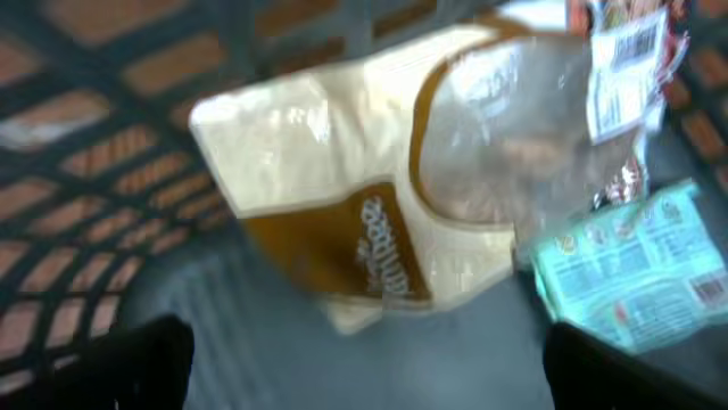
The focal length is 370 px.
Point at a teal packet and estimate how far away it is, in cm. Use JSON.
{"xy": [630, 268], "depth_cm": 20.2}
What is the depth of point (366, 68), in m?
0.13
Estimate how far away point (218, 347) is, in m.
0.22
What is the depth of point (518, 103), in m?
0.15
